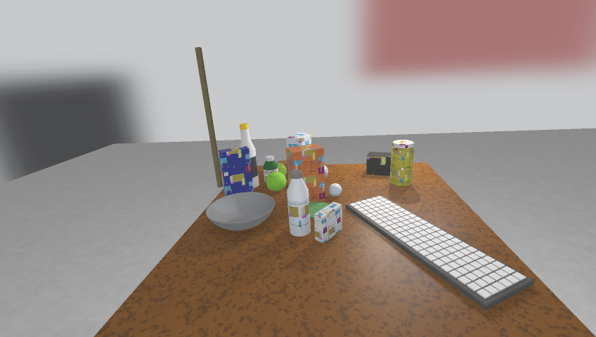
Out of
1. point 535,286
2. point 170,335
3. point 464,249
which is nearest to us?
point 170,335

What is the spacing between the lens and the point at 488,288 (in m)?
0.51

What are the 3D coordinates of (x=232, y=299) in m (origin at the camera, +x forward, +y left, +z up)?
(0.549, 0.123, -0.248)

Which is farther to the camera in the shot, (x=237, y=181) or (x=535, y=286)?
(x=237, y=181)

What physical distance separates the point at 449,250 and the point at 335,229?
0.841ft

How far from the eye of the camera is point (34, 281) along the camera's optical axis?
6.514ft

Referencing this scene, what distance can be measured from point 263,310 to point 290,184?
29.3 centimetres

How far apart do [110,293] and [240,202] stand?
154.1 centimetres

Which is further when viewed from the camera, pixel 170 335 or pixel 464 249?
pixel 464 249

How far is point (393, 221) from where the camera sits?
2.455 feet

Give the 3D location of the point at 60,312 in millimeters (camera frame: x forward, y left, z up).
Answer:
(1705, 1396, -850)

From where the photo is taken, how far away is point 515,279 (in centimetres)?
53.0

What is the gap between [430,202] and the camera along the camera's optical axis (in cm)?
87.1

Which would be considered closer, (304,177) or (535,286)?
(535,286)

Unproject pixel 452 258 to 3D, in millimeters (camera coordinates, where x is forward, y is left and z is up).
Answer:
(598, -320, -185)

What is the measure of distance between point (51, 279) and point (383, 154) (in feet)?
7.73

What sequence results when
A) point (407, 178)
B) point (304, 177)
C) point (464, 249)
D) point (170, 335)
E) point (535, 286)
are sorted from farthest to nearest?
point (407, 178)
point (304, 177)
point (464, 249)
point (535, 286)
point (170, 335)

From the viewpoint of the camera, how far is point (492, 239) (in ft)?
2.22

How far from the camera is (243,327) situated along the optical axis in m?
0.49

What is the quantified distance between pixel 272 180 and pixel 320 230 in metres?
0.34

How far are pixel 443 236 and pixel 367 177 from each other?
44.1 centimetres

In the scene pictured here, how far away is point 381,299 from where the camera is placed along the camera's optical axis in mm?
527

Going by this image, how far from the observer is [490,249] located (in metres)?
0.64
